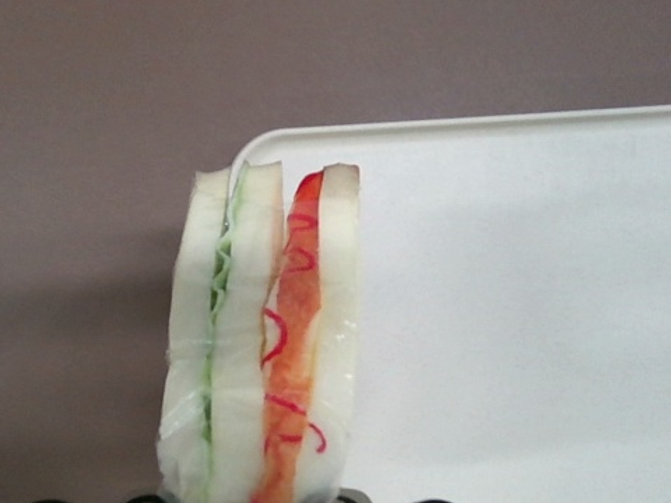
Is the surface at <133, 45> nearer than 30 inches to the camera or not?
yep

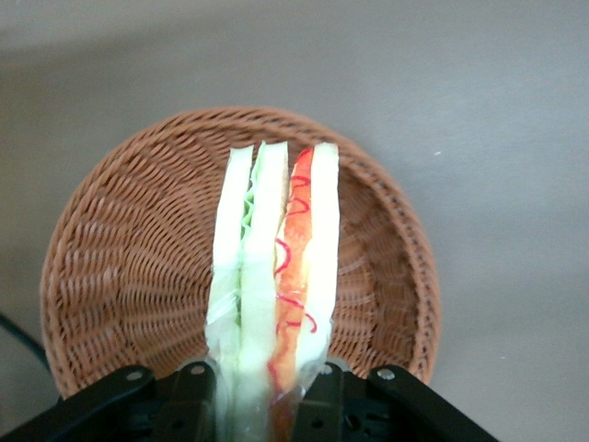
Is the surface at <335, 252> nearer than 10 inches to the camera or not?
yep

